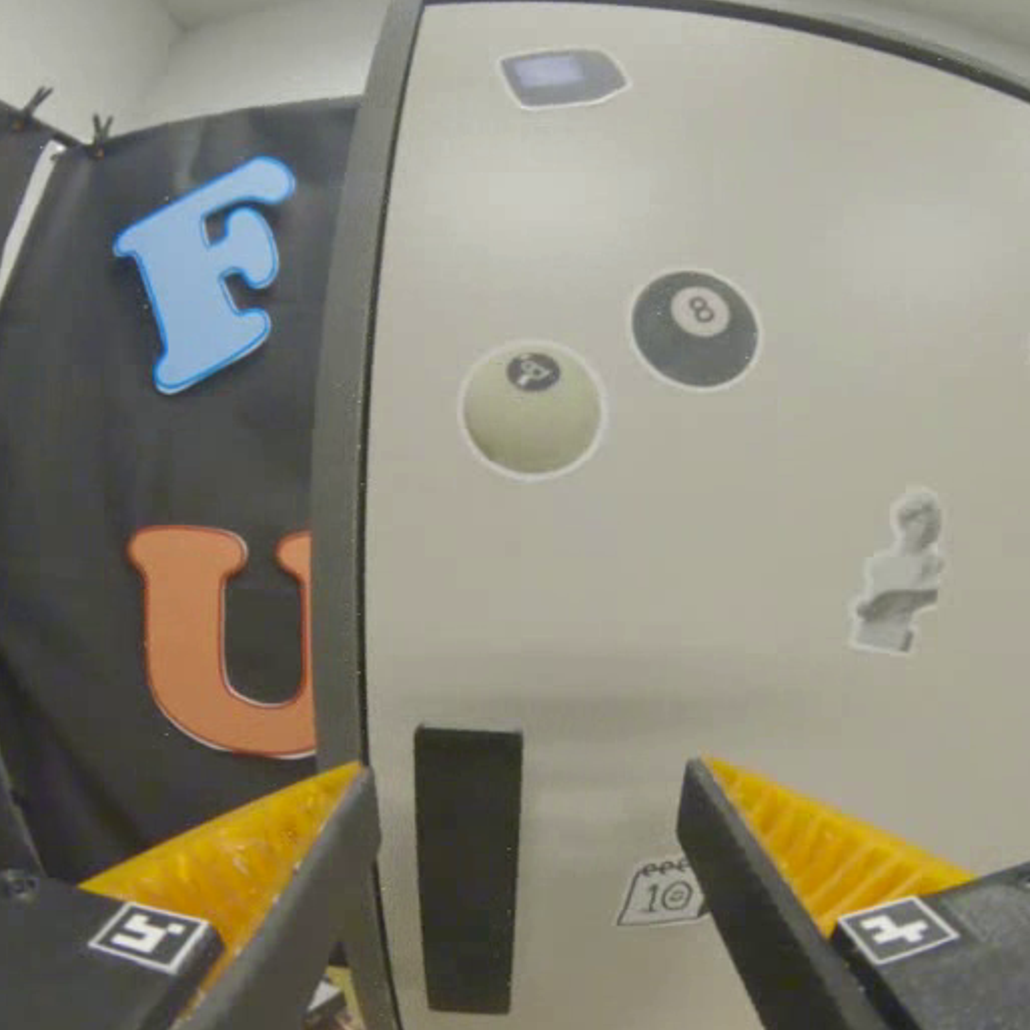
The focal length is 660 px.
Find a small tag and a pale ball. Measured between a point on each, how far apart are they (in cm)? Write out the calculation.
Small tag: at (666, 896), depth ≈ 19.2 cm
Pale ball: at (534, 407), depth ≈ 19.1 cm
Gap in the image plane ≈ 19.4 cm
Depth gap = 19.2 − 19.1 = 0.1 cm
Distance = √(gap in the image plane² + depth gap²) = √(19.4² + 0.1²) = 19.4 cm
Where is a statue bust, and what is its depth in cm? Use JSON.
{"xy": [902, 572], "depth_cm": 19.4}
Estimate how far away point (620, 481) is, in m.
0.192
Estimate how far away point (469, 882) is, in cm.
19.0
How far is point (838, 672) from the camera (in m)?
0.193
